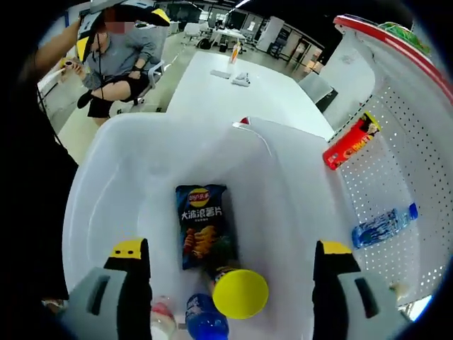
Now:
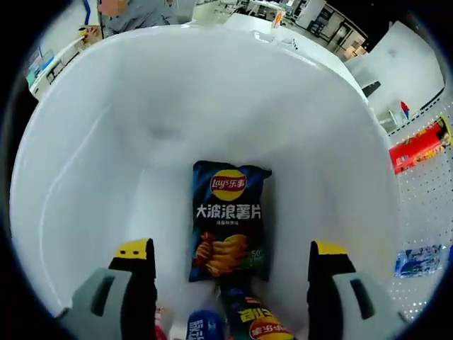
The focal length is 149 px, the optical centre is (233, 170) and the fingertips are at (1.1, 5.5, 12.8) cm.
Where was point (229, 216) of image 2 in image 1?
[201, 216]
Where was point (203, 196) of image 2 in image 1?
[184, 206]
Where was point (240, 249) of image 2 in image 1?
[212, 236]
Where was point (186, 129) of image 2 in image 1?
[169, 167]
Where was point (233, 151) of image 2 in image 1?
[199, 176]
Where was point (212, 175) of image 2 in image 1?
[188, 193]
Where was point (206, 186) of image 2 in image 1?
[185, 200]
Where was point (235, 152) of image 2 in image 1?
[200, 177]
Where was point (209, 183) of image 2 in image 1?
[187, 198]
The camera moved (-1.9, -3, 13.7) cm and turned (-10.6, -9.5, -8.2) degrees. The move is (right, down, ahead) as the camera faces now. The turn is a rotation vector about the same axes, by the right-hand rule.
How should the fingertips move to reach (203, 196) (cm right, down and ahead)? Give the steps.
Match in image 1: (184, 206)
Lens distortion: too large to triangulate
Depth by eye: about 21.9 cm
Right of the camera = (x - centre x) * depth / focal length = (203 - 233) * 21.9 / 149 = -4.4 cm
Down from the camera = (y - centre y) * depth / focal length = (196 - 170) * 21.9 / 149 = 3.8 cm
Offset = (right, down, depth) - fingertips = (-4.4, 3.8, 21.9) - (1.1, 5.5, 12.8) = (-5.5, -1.7, 9.1) cm
Between the fingers? no
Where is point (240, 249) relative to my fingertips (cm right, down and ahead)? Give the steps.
Match in image 1: (212, 236)
Lens distortion: small
With the camera's turn undone = (212, 236) rotated by (10.6, 9.5, 8.2) degrees = (231, 203)
Disparity in y = 203 - 249 = -46 px
Pixels from centre = 203 - 170 = 33 px
Depth = (focal length * move down - pixels from centre * move ahead) / disparity = (149 * (-3) - 33 * 13.7) / (-46) = (-447 - 452.1) / (-46) = -899.1 / (-46) = 19.5 cm
Right of the camera: about 1.1 cm
Down from the camera: about 11.5 cm
Offset = (right, down, depth) - fingertips = (1.1, 11.5, 19.5) - (1.1, 5.5, 12.8) = (0.0, 6.0, 6.7) cm
Between the fingers? no
